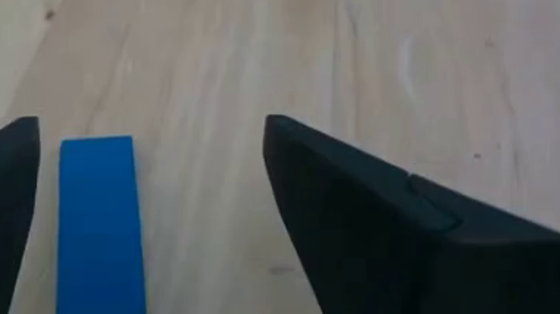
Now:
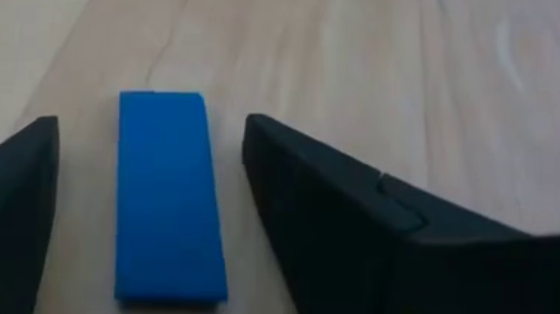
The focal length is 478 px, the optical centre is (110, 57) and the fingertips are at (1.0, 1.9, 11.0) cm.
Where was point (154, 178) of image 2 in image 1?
[91, 223]
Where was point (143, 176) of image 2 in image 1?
[82, 221]
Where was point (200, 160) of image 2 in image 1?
[129, 204]
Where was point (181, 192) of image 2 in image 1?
[113, 238]
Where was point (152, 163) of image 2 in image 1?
[87, 213]
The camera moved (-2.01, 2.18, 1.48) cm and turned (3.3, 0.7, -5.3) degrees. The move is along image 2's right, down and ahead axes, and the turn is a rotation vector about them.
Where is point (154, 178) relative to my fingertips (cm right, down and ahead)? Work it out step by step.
In image 1: (91, 223)
Lens distortion: small
With the camera's turn undone = (91, 223) rotated by (-3.3, -0.7, 5.3) degrees = (68, 252)
Parallax in x = 68 - 154 = -86 px
Pixels from centre = 68 - 110 = -42 px
Depth = (focal length * move right - pixels from centre * move ahead) / parallax = (478 * (-2.01) - (-42) * 1.48) / (-86) = (-960.78 - (-62.16)) / (-86) = -898.62 / (-86) = 10.4 cm
Right of the camera = (x - centre x) * depth / focal length = (154 - 110) * 10.4 / 478 = 1.0 cm
Down from the camera = (y - centre y) * depth / focal length = (178 - 57) * 10.4 / 478 = 2.6 cm
Offset = (right, down, depth) - fingertips = (1.0, 2.6, 10.4) - (1.0, 1.9, 11.0) = (0.0, 0.7, -0.6) cm
Would closing now pinch that exact spot? yes
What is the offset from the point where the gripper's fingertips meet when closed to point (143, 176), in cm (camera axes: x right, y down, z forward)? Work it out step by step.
In image 1: (82, 221)
Lens distortion: small
With the camera's turn undone = (82, 221) rotated by (-3.3, -0.7, 5.3) degrees = (59, 249)
Parallax in x = 59 - 143 = -84 px
Pixels from centre = 59 - 110 = -51 px
Depth = (focal length * move right - pixels from centre * move ahead) / parallax = (478 * (-2.01) - (-51) * 1.48) / (-84) = (-960.78 - (-75.48)) / (-84) = -885.3 / (-84) = 10.5 cm
Right of the camera = (x - centre x) * depth / focal length = (143 - 110) * 10.5 / 478 = 0.7 cm
Down from the camera = (y - centre y) * depth / focal length = (176 - 57) * 10.5 / 478 = 2.6 cm
Offset = (right, down, depth) - fingertips = (0.7, 2.6, 10.5) - (1.0, 1.9, 11.0) = (-0.3, 0.7, -0.5) cm
Would closing now pinch that exact spot? yes
